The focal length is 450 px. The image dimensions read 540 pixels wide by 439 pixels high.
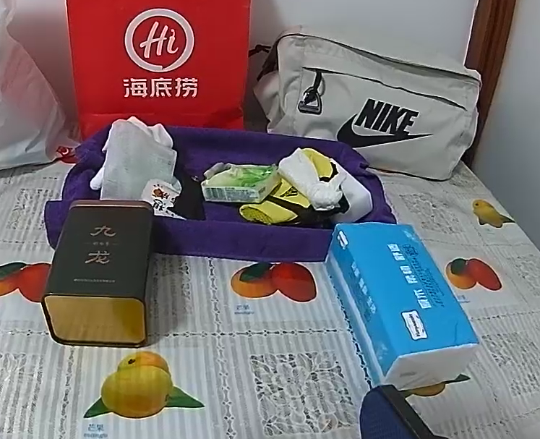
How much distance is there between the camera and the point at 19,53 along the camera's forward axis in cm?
44.5

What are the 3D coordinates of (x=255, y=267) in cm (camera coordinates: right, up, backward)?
(-1.4, -4.7, -44.2)

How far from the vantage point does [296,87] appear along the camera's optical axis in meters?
0.615

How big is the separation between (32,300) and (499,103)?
2.817 feet

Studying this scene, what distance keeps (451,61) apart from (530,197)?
29.3cm

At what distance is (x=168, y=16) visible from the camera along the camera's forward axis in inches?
19.53

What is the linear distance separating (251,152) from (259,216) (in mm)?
156

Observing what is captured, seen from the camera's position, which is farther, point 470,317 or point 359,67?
point 359,67

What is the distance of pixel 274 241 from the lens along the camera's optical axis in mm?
441

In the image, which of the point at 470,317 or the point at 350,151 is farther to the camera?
the point at 350,151

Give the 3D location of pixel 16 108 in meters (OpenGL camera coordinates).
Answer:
(-0.289, 0.139, -0.450)

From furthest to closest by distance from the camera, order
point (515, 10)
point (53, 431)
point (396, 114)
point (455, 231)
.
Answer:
1. point (515, 10)
2. point (396, 114)
3. point (455, 231)
4. point (53, 431)

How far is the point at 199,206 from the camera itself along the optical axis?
488 millimetres

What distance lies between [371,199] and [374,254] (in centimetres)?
13.5

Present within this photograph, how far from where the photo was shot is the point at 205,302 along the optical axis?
0.394 m

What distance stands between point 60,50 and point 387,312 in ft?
1.885

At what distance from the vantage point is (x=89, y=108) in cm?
55.0

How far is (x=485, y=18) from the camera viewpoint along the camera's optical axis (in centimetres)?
72.3

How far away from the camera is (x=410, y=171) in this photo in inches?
25.65

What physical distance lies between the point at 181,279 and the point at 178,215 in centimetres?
7.9

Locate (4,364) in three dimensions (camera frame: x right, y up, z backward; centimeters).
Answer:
(-21.1, -11.6, -29.7)

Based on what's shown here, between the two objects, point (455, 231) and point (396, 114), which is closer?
point (455, 231)

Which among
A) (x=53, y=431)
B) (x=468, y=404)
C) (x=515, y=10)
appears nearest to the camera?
(x=53, y=431)
